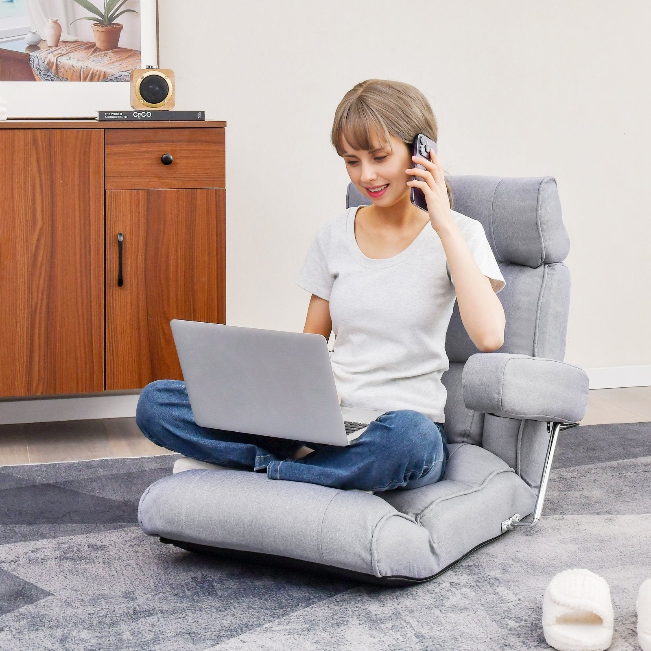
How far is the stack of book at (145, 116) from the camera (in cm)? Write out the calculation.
Opposite edges: (98, 115), (205, 115)
Actual size ≈ 28.6 cm
Apparent size = 205 − 98 = 107 px
Focal length ≈ 1810 px
Depth = focal length × actual size / apparent size = 1810 × 28.6 / 107 = 483.8 cm
